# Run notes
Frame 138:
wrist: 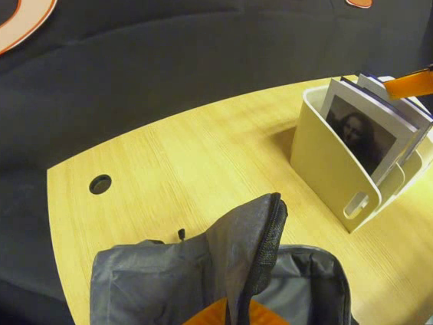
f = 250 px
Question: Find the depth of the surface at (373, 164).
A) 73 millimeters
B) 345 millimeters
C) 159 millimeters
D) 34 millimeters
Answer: B)

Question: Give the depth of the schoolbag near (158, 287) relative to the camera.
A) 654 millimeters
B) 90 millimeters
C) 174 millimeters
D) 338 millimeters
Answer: D)

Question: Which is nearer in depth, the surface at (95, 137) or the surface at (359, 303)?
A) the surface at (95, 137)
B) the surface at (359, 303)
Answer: B)

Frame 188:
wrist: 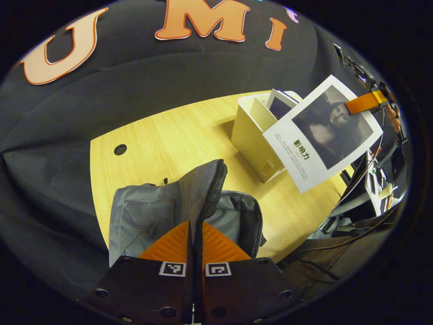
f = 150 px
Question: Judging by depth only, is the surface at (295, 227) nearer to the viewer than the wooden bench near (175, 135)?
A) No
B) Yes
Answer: B)

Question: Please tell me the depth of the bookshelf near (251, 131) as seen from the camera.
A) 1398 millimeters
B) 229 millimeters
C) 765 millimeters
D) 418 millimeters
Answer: D)

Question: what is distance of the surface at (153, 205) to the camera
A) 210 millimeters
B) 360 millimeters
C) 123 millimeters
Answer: B)

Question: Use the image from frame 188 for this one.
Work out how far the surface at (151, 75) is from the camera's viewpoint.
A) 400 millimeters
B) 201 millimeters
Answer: A)

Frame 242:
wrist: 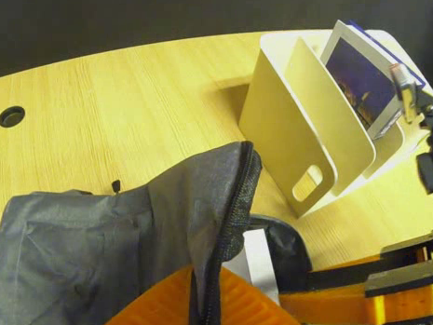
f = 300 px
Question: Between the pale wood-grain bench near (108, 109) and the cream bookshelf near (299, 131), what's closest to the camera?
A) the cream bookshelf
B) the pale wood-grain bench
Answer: A)

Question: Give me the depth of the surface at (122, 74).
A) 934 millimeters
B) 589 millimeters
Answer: B)

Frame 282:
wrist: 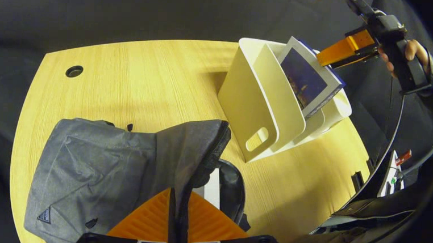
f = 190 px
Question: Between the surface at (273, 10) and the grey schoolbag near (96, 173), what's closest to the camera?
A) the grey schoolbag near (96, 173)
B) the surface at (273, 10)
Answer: A)

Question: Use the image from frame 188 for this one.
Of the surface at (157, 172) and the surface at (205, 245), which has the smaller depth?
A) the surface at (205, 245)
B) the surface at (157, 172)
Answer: A)

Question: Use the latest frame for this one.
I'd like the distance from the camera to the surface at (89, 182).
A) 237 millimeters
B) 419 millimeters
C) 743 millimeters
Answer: A)

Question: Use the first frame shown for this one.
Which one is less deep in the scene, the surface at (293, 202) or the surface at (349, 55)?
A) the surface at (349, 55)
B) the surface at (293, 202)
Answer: B)

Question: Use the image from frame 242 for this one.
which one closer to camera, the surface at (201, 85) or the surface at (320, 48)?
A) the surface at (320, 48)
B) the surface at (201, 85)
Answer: A)

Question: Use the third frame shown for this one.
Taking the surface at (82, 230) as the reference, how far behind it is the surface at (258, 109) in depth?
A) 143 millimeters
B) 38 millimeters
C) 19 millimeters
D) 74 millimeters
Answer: A)

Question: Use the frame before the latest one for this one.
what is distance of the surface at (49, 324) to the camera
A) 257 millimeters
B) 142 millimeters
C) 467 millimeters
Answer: A)

